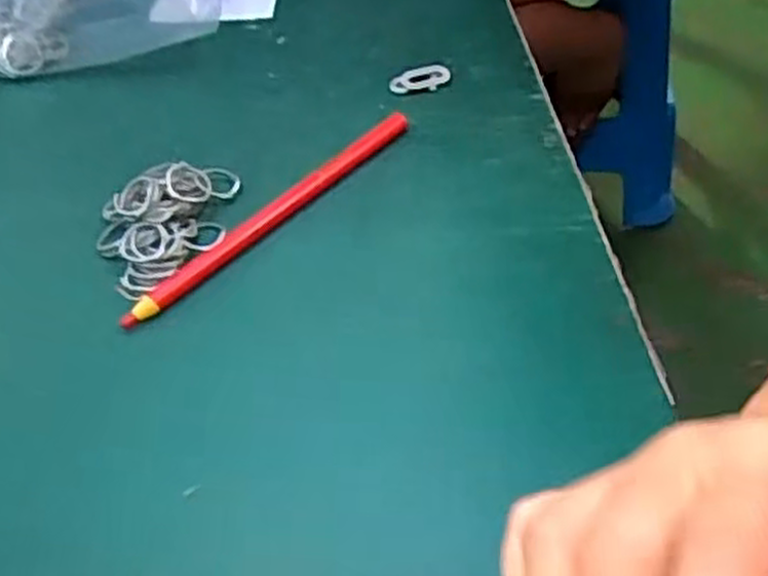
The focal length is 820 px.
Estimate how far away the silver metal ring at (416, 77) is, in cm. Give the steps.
Edge pixels: (388, 86), (451, 74)
Physical size ≈ 3.4 cm
Size in the image = √((451 − 388)² + (86 − 74)²) = 64 px
Distance = focal length × physical size / size in the image = 820 × 3.4 / 64 = 43.6 cm
